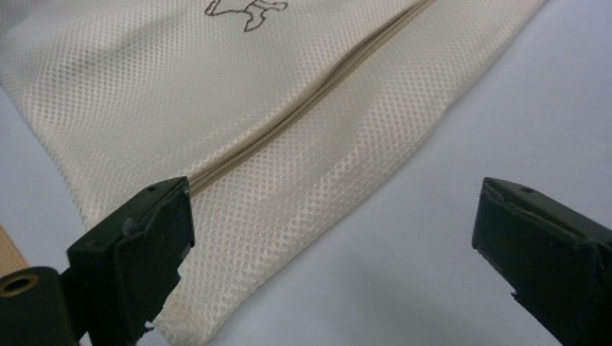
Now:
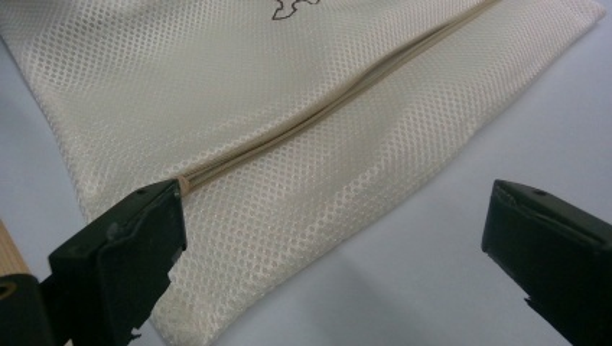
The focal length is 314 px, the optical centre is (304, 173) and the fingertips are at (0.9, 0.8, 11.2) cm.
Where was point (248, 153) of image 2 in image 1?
[232, 160]
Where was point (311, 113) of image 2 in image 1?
[287, 113]
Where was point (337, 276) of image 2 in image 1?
[326, 263]
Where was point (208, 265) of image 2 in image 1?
[201, 269]
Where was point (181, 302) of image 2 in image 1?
[180, 305]
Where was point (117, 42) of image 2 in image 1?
[105, 77]
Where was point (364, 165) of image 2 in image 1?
[339, 155]
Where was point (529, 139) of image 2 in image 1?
[504, 105]
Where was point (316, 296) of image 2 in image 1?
[304, 284]
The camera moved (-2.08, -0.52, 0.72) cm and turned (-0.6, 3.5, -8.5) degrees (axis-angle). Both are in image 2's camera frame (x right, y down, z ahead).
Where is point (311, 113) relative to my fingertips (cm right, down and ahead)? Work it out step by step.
In image 1: (287, 113)
Lens distortion: small
Corrected for the turn = (287, 113) rotated by (0.6, -3.5, 8.5) degrees = (277, 106)
Parallax in x = 277 - 311 = -34 px
Pixels from centre = 277 - 304 = -27 px
Depth = (focal length × move right - pixels from centre × move ahead) / parallax = (314 × (-2.08) - (-27) × 0.72) / (-34) = (-653.12 - (-19.44)) / (-34) = -633.68 / (-34) = 18.6 cm
Right of the camera = (x - centre x) × depth / focal length = (311 - 304) × 18.6 / 314 = 0.4 cm
Down from the camera = (y - centre y) × depth / focal length = (113 - 173) × 18.6 / 314 = -3.6 cm
Offset = (right, down, depth) - fingertips = (0.4, -3.6, 18.6) - (0.9, 0.8, 11.2) = (-0.5, -4.4, 7.4) cm
Between the fingers? no
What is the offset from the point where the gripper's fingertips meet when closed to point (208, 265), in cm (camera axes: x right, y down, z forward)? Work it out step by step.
In image 1: (201, 269)
Lens distortion: small
Corrected for the turn = (201, 269) rotated by (0.6, -3.5, 8.5) degrees = (166, 250)
Parallax in x = 166 - 208 = -42 px
Pixels from centre = 166 - 304 = -138 px
Depth = (focal length × move right - pixels from centre × move ahead) / parallax = (314 × (-2.08) - (-138) × 0.72) / (-42) = (-653.12 - (-99.36)) / (-42) = -553.76 / (-42) = 13.2 cm
Right of the camera = (x - centre x) × depth / focal length = (208 - 304) × 13.2 / 314 = -4.0 cm
Down from the camera = (y - centre y) × depth / focal length = (265 - 173) × 13.2 / 314 = 3.9 cm
Offset = (right, down, depth) - fingertips = (-4.0, 3.9, 13.2) - (0.9, 0.8, 11.2) = (-4.9, 3.1, 2.0) cm
Between the fingers? no
